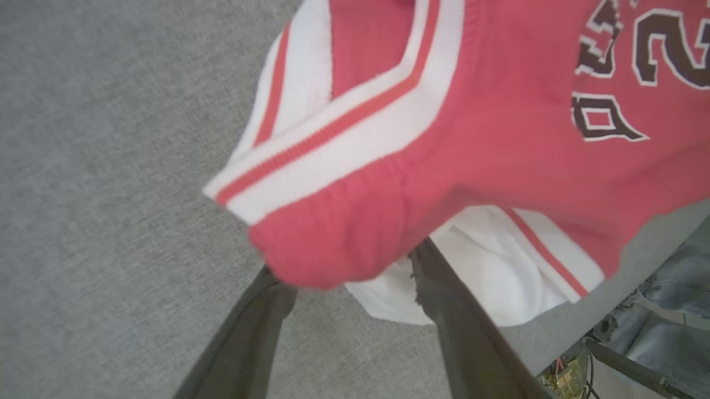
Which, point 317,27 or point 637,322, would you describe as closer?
point 317,27

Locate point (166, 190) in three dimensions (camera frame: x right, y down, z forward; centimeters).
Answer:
(-6.2, -0.7, 8.8)

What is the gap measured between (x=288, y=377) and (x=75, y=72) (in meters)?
0.130

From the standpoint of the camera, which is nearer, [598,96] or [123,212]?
[123,212]

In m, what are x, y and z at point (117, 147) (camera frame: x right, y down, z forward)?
(-0.075, -0.020, 0.083)

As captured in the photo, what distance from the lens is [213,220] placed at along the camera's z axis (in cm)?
9.3

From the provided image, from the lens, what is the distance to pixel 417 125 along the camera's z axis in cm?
9.2

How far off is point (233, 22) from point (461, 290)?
0.110 metres

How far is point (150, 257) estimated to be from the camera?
0.295ft

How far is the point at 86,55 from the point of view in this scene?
0.256 feet

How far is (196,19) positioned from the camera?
0.276 feet

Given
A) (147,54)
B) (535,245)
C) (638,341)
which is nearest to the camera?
(147,54)

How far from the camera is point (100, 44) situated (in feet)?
0.258

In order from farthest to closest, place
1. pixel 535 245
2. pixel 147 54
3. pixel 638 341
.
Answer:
pixel 638 341 > pixel 535 245 > pixel 147 54

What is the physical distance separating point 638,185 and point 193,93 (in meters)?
0.209

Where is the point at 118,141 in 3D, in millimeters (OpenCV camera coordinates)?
(-75, -22, 83)

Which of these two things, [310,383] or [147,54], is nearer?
[147,54]

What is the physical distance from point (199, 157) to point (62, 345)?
0.080m

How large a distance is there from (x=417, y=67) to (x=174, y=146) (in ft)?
0.279

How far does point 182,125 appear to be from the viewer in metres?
0.087

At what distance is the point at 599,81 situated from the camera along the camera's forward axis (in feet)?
0.419

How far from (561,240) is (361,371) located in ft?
0.332

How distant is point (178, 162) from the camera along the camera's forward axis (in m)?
0.088
